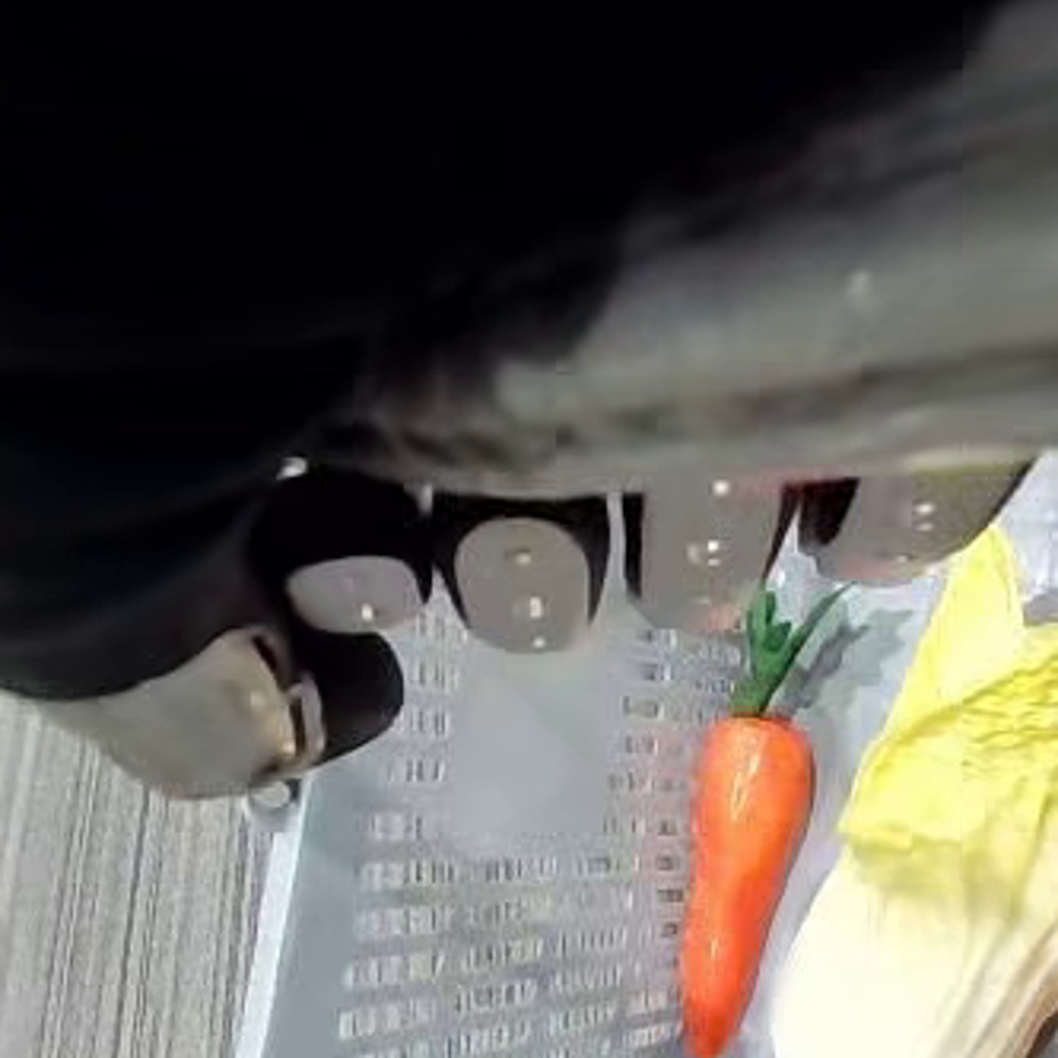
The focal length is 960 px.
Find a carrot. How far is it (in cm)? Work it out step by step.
Pixel: (764, 802)
Edge pixels: (718, 1055), (776, 620)
Apparent size = sqrt((776 - 718)^2 + (1055 - 620)^2) = 439 px
Actual size: about 16.3 cm
Depth = focal length * actual size / apparent size = 960 * 16.3 / 439 = 35.6 cm
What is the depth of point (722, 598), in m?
0.101
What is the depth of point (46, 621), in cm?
7.3
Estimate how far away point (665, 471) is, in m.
0.069
